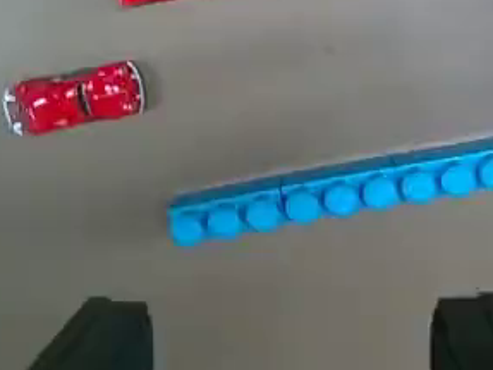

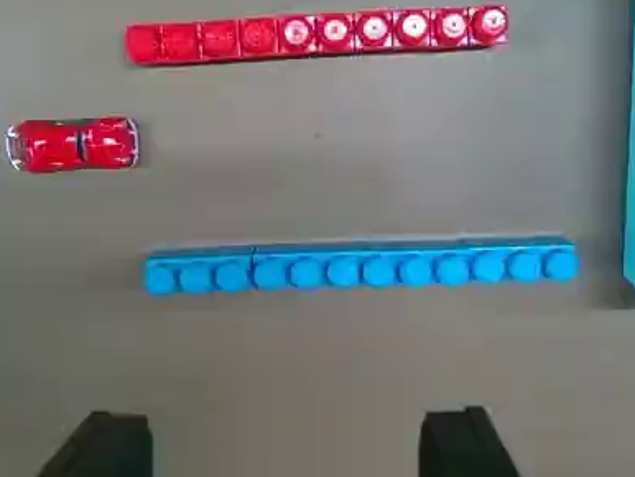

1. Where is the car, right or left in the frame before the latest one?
left
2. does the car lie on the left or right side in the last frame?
left
